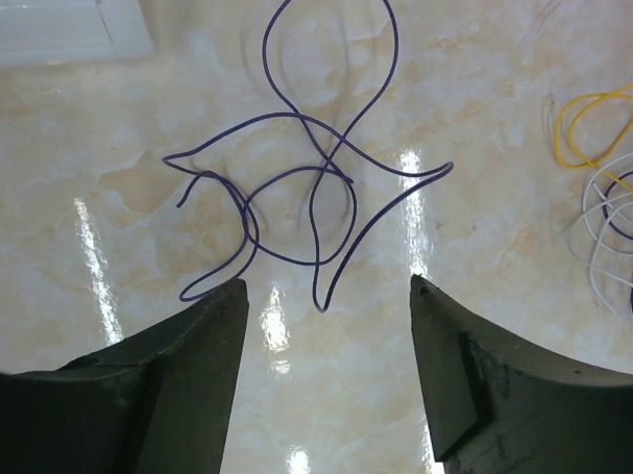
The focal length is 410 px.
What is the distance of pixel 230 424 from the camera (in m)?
0.25

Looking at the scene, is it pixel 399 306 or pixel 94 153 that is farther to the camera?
pixel 399 306

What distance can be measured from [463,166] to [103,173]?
201 millimetres

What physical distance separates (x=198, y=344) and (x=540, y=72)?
0.25 m

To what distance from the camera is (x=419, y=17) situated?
0.736ft

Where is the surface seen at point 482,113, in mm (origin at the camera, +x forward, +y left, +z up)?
(239, -98, 74)

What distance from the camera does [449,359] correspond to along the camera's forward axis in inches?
3.86

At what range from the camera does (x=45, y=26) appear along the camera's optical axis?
163 mm

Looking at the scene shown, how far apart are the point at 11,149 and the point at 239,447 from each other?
0.679 feet

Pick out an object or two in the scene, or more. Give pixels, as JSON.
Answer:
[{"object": "loose dark purple wire", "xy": [345, 176]}]

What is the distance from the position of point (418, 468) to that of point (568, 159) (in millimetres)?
225

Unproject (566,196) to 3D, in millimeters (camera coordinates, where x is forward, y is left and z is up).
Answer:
(256, -161, 26)

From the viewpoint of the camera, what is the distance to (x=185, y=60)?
0.21 m

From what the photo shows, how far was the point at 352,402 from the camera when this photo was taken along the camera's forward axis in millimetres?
256

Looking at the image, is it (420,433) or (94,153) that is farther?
(420,433)

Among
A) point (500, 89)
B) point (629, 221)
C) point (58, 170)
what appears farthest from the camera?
point (629, 221)

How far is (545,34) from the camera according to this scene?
23.7 cm

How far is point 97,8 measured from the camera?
16.1 centimetres
